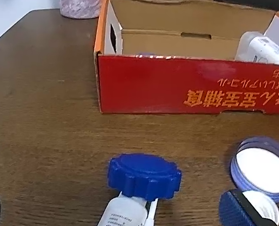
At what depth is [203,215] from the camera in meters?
0.184

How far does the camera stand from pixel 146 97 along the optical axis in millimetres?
257

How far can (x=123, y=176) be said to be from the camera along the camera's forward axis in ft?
0.545

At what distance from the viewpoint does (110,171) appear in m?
0.175

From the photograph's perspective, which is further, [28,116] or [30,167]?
[28,116]

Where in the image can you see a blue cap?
(144,176)

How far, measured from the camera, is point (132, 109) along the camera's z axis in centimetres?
26.6

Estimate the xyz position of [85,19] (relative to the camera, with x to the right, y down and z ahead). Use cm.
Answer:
(-10.8, -19.3, 50.1)

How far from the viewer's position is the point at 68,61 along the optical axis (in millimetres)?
356

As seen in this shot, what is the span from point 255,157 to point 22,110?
247 mm

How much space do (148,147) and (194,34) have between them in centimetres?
29.1

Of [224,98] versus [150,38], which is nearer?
[224,98]

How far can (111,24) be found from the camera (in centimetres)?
34.5

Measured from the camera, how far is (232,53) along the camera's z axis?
0.411 meters

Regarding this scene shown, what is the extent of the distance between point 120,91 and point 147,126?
0.044 m

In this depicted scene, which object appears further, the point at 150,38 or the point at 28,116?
the point at 150,38

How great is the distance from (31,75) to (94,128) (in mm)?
139

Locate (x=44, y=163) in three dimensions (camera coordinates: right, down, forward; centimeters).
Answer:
(-8.2, 4.5, 21.3)
